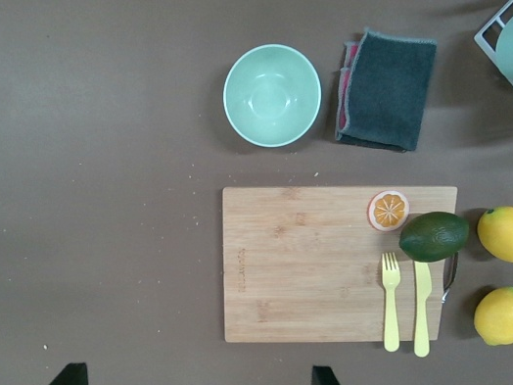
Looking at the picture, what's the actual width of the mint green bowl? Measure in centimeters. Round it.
About 12 cm
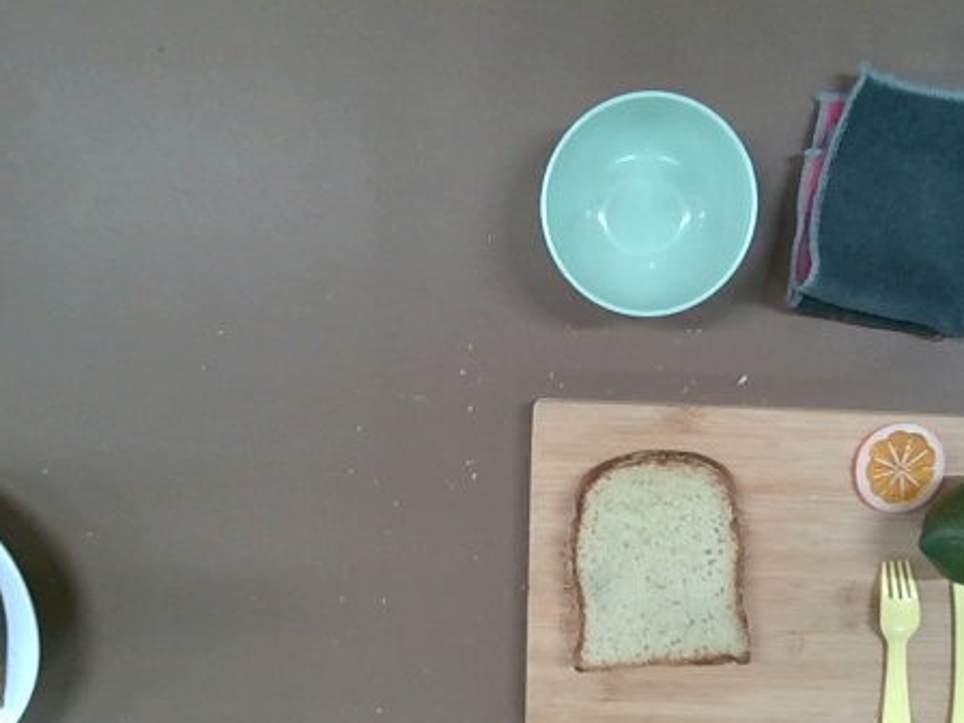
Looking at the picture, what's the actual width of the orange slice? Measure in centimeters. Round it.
About 6 cm
